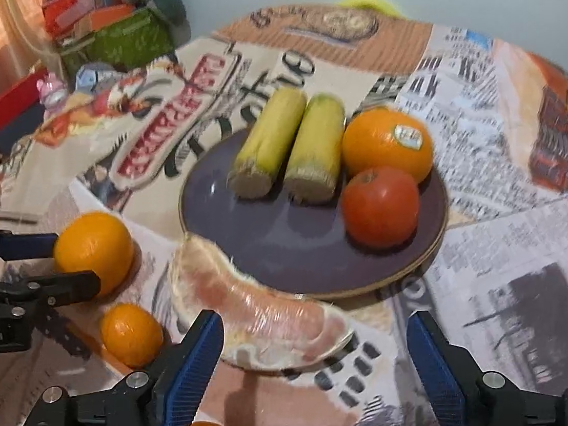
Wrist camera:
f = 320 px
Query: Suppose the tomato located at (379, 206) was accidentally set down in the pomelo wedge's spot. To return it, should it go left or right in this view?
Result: Right
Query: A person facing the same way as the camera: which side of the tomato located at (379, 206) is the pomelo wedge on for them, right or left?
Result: Left
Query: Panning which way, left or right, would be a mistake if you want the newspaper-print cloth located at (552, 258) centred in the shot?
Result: Left
